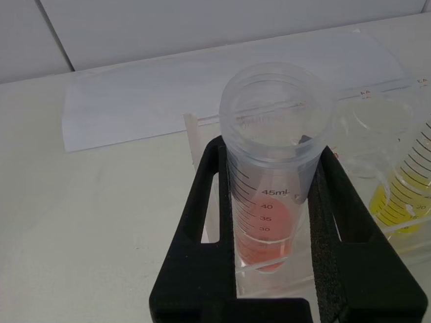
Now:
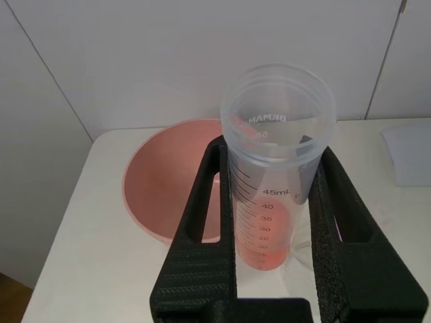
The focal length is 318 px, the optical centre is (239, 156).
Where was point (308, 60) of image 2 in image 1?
out of view
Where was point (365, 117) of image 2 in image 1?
[73, 70]
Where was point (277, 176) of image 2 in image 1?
moved
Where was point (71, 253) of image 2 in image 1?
out of view
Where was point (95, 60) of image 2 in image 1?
out of view
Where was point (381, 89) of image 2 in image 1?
[58, 22]
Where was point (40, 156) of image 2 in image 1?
out of view
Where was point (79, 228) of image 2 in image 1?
out of view
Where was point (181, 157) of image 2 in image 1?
out of view
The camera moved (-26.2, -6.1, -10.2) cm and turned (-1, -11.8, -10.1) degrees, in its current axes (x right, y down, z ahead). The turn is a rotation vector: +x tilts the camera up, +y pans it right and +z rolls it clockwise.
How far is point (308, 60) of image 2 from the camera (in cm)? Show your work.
Match in image 1: out of view, so can't triangulate
Depth by eye: about 37.3 cm
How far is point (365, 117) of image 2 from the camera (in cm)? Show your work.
Match in image 1: (73, 70)
Lens distortion: small
Corrected for the turn = (73, 70) rotated by (1, 11.8, 10.1) degrees = (165, 50)
Disparity in x = 165 - 365 = -200 px
Pixels from centre = 165 - 239 = -74 px
Depth = (focal length * move right - pixels from centre * move ahead) / disparity = (318 * (-26.2) - (-74) * (-10.2)) / (-200) = (-8331.6 - 754.8) / (-200) = -9086.4 / (-200) = 45.4 cm
